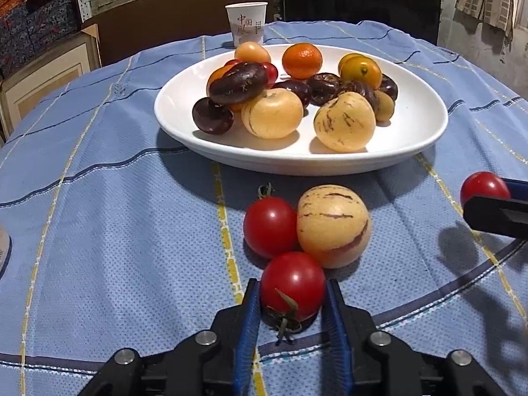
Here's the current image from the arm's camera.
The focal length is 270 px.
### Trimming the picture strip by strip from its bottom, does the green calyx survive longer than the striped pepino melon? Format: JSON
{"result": "no"}

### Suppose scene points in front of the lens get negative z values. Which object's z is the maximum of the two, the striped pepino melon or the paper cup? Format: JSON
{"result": "the striped pepino melon"}

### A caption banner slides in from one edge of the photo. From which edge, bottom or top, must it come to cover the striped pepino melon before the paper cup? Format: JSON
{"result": "bottom"}

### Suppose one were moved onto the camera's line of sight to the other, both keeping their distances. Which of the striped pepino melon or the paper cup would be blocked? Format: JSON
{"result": "the paper cup"}

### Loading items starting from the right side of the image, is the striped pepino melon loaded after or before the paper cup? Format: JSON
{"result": "before"}

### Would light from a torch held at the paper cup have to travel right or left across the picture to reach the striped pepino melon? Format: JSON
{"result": "right"}

